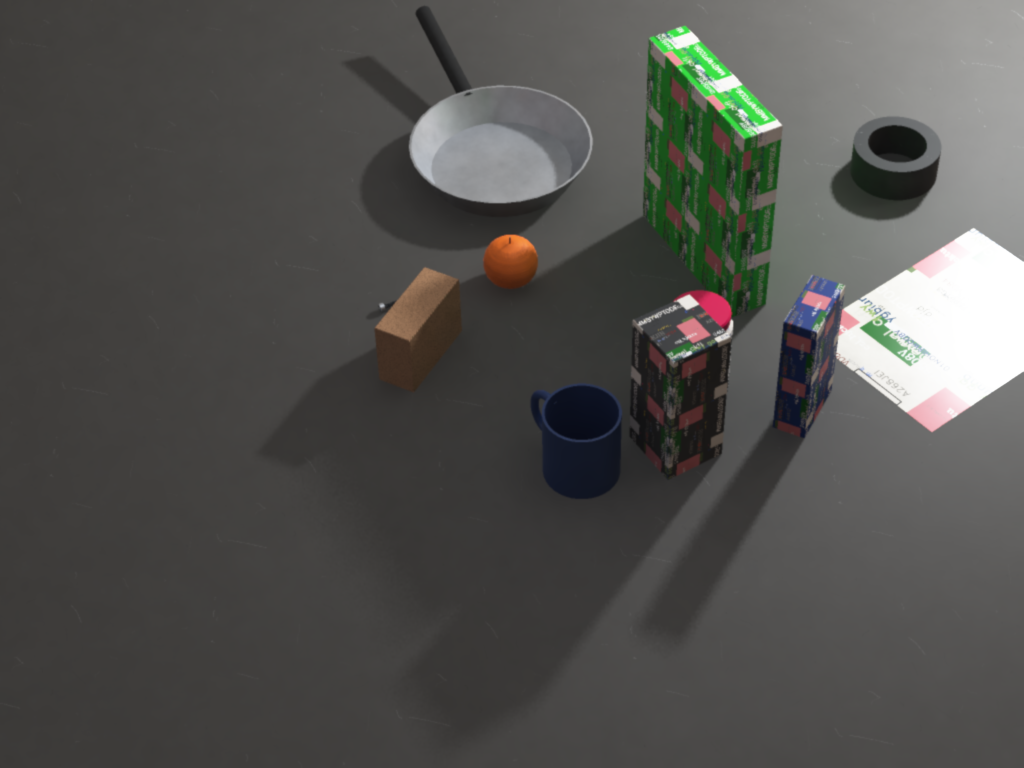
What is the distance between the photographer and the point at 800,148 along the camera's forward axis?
8.842 feet

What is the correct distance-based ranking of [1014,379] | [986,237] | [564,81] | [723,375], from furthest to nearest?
1. [564,81]
2. [986,237]
3. [1014,379]
4. [723,375]

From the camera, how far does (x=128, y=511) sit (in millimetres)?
2282

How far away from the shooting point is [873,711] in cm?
207.3

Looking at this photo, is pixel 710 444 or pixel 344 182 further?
pixel 344 182

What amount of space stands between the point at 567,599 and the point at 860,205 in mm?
743

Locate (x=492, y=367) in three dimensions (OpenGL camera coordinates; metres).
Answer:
(-0.023, 0.020, -2.426)

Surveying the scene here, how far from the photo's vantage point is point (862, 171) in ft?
8.583

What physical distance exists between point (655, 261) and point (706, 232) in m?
0.116

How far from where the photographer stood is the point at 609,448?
223.5 cm

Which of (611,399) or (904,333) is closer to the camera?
(611,399)

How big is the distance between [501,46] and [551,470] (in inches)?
32.65

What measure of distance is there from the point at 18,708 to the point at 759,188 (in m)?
1.005

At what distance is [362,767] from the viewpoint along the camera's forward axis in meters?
2.040

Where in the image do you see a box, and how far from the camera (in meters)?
(678, 386), 2.190 meters

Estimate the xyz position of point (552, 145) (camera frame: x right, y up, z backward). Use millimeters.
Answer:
(54, 318, -2704)

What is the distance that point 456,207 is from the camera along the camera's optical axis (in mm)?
2626

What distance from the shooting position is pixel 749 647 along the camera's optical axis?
213.2 centimetres
